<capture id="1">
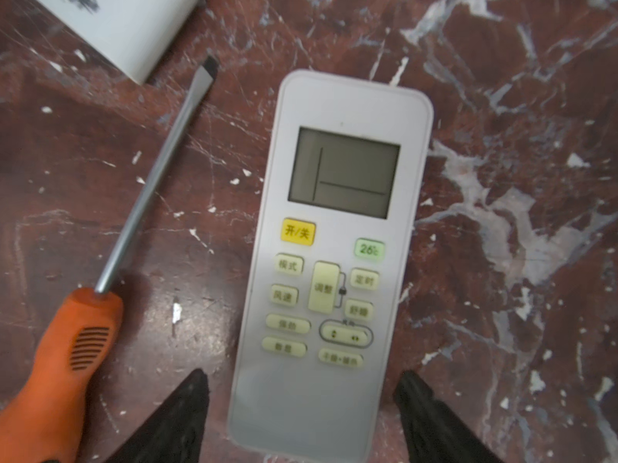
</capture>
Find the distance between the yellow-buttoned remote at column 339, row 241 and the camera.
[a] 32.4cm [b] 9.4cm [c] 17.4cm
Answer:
[b] 9.4cm
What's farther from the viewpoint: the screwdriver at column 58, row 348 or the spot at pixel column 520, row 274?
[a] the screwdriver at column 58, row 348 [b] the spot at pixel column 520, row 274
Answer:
[b] the spot at pixel column 520, row 274
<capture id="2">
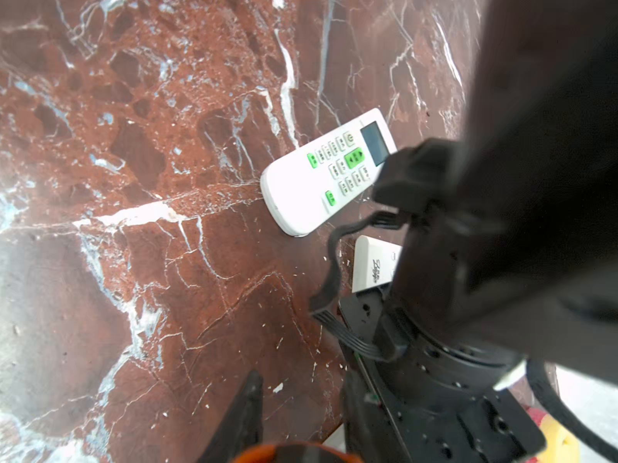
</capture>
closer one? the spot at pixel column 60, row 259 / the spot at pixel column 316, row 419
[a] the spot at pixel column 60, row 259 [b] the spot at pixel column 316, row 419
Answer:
[a] the spot at pixel column 60, row 259
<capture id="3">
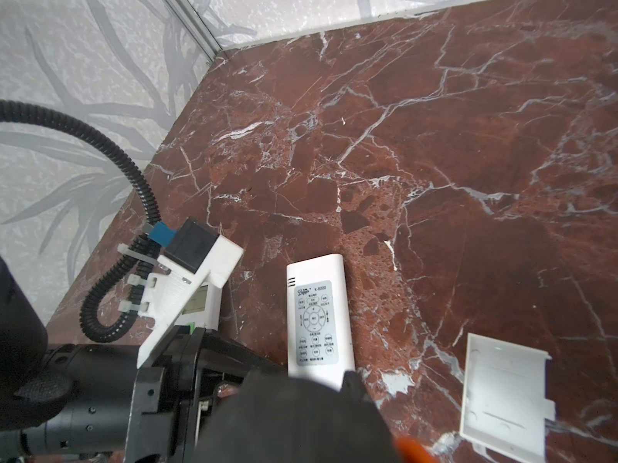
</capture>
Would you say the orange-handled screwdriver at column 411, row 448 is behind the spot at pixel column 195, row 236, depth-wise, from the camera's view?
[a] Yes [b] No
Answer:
[b] No
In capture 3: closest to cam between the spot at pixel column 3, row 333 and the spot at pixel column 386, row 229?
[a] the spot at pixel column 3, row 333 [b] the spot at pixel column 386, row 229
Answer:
[a] the spot at pixel column 3, row 333
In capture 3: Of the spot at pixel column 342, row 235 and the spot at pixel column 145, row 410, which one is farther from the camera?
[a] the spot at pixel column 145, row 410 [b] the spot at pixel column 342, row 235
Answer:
[b] the spot at pixel column 342, row 235
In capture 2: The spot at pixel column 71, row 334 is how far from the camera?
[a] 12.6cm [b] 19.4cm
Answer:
[a] 12.6cm
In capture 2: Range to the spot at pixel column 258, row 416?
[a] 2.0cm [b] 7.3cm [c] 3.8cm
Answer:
[b] 7.3cm
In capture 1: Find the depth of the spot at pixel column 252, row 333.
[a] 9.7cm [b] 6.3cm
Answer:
[a] 9.7cm
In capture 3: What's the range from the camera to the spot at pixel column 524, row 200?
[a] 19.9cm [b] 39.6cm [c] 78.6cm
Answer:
[a] 19.9cm
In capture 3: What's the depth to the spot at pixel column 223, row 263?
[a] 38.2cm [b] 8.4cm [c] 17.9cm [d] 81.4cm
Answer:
[c] 17.9cm
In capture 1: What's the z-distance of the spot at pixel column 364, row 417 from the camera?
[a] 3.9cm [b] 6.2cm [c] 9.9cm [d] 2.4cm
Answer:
[c] 9.9cm
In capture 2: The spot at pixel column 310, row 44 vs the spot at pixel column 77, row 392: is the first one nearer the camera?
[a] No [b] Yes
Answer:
[a] No
